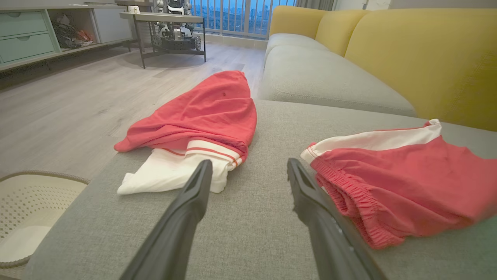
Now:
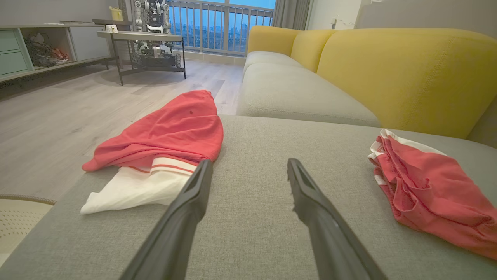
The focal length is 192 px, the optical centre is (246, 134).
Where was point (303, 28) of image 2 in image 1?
[329, 8]
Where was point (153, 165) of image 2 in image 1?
[189, 147]
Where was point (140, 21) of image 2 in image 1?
[161, 2]
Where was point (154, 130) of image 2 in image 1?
[187, 112]
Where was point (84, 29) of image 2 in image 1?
[107, 10]
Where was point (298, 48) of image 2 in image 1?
[324, 30]
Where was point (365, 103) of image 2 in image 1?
[400, 91]
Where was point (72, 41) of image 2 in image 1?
[95, 23]
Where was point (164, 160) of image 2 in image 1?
[200, 143]
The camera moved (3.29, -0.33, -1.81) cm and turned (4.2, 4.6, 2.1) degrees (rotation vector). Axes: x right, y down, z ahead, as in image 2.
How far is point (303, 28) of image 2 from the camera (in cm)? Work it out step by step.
In image 1: (329, 8)
Lens distortion: small
With the camera's turn undone = (329, 8) rotated by (-4.2, -4.6, -2.1) degrees = (304, 28)
Disparity in x = 304 − 303 = 1 px, too small to triangulate
Depth ≈ 313.5 cm
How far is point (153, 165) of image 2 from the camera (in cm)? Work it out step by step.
In image 1: (189, 147)
Lens distortion: small
With the camera's turn undone = (189, 147) rotated by (-4.2, -4.6, -2.1) degrees = (172, 164)
Disparity in x = 172 − 153 = 19 px
Pixels from centre = 172 − 246 = -74 px
Depth = (focal length × move right − pixels from centre × move ahead) / disparity = (192 × 3.29 − (-74) × (-1.81)) / 19 = (631.68 − 133.94) / 19 = 497.74 / 19 = 26.2 cm
